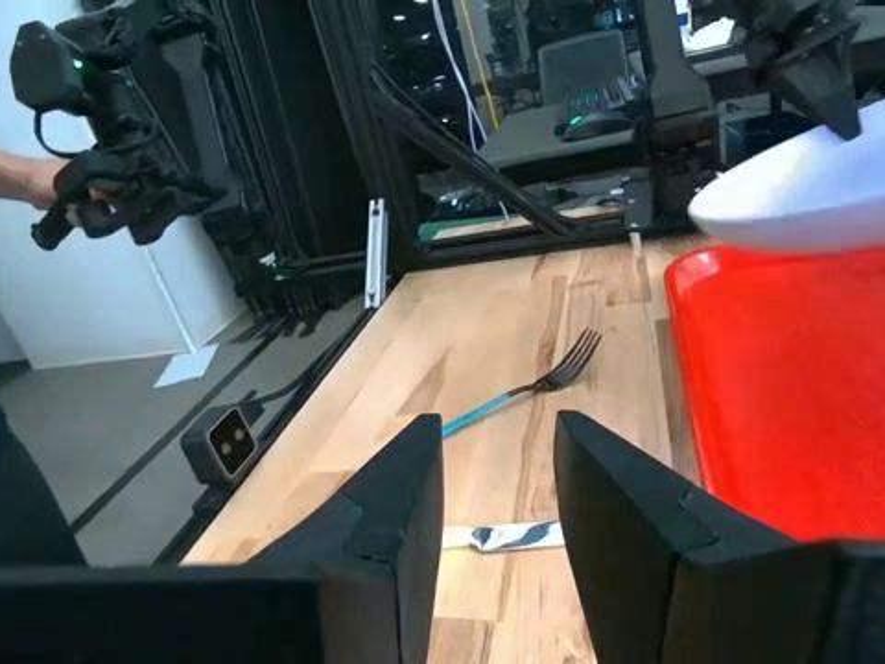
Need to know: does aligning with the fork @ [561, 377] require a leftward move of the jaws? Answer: no
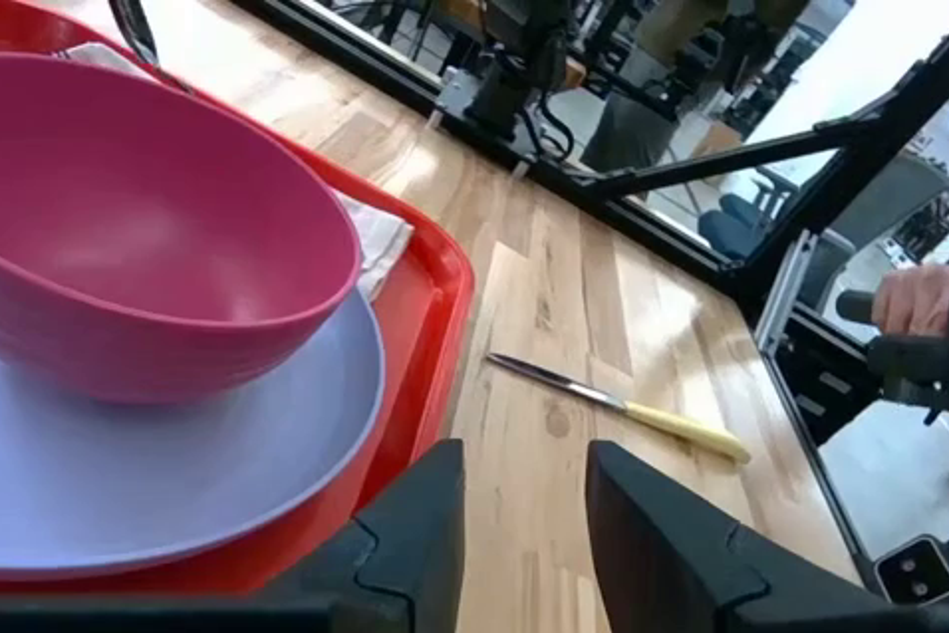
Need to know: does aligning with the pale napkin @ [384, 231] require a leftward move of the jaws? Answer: yes
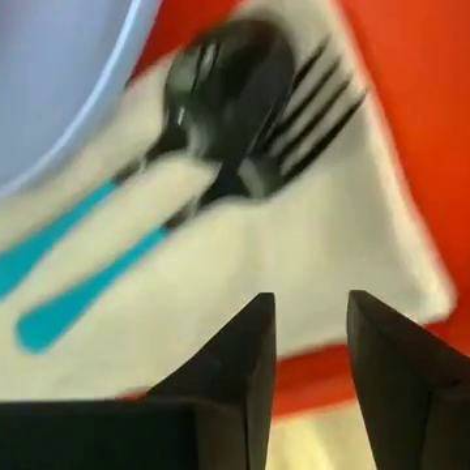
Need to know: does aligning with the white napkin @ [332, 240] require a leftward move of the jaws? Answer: no
